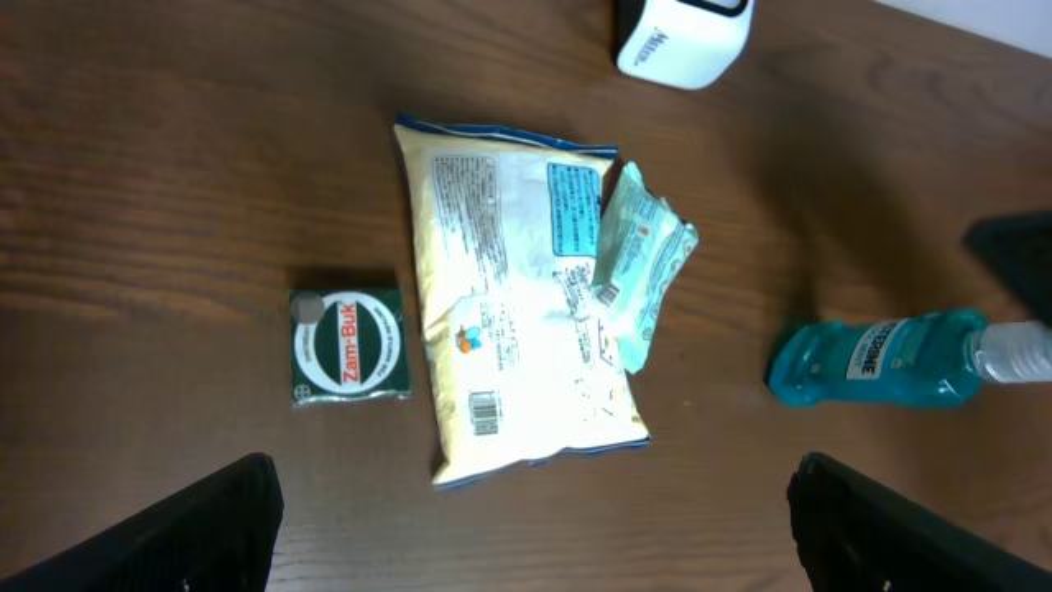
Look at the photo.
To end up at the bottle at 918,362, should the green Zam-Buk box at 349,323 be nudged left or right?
right

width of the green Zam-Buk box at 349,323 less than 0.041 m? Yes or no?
no

